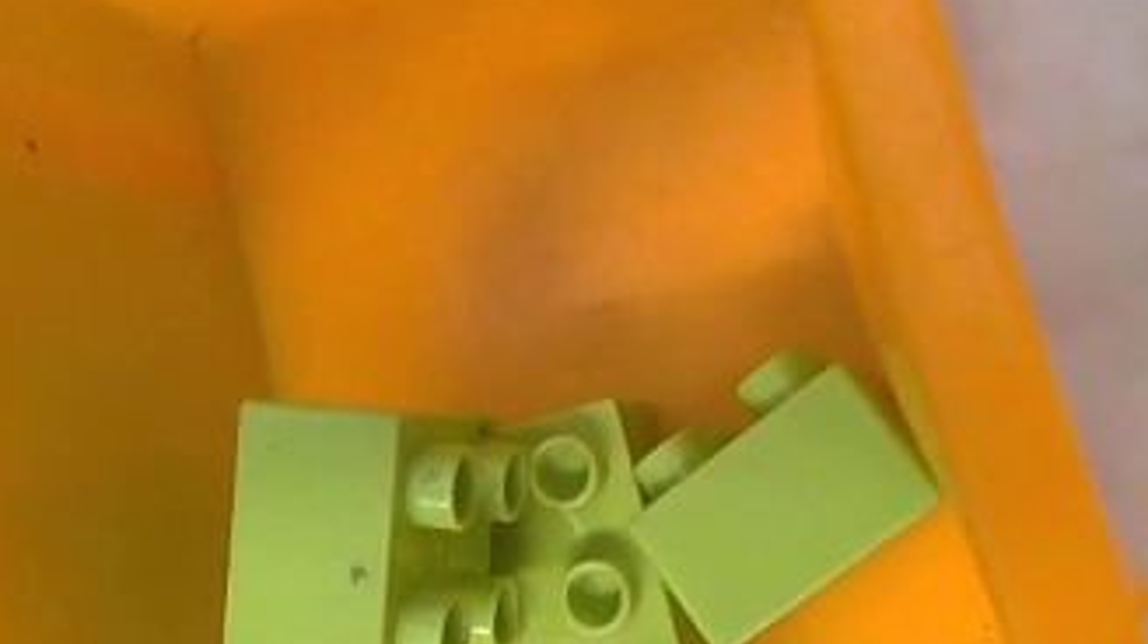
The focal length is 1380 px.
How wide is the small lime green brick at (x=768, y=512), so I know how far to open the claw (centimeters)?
Around 2 cm.

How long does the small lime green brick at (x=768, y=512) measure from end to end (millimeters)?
Around 31 mm.

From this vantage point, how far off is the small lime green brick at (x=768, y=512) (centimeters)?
Around 16 cm.

